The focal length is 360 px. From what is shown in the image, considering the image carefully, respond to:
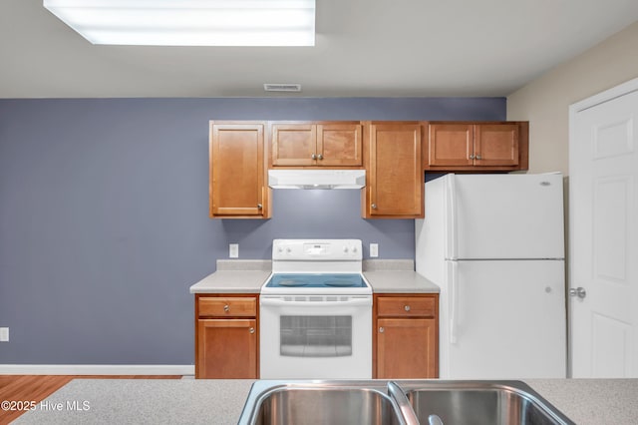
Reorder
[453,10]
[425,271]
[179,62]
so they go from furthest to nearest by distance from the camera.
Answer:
[425,271]
[179,62]
[453,10]

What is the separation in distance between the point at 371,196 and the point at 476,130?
950 millimetres

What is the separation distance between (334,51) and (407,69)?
0.60 metres

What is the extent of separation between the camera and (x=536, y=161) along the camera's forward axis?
8.82 feet

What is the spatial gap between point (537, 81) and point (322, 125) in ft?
5.40

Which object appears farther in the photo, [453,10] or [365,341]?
[365,341]

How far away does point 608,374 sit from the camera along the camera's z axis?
2055mm

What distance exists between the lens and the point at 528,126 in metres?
2.78

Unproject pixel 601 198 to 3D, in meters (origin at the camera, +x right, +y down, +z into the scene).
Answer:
(1.64, -0.08, 2.09)

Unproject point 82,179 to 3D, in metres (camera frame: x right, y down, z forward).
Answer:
(-2.07, -0.29, 3.14)

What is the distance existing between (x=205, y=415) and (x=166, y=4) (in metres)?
1.77

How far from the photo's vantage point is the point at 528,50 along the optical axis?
224 cm

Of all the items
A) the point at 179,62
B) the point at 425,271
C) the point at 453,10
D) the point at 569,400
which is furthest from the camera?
the point at 425,271

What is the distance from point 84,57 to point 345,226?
7.39 feet

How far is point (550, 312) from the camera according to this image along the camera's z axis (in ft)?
7.48

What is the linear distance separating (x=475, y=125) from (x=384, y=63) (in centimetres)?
90

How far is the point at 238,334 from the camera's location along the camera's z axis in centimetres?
246

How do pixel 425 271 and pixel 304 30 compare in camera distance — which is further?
pixel 425 271

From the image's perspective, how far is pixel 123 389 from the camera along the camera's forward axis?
3.36 feet

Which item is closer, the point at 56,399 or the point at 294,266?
the point at 56,399

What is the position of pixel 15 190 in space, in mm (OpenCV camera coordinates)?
(-2643, -195, 3131)

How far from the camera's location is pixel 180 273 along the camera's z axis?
315 centimetres

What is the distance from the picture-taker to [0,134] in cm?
312
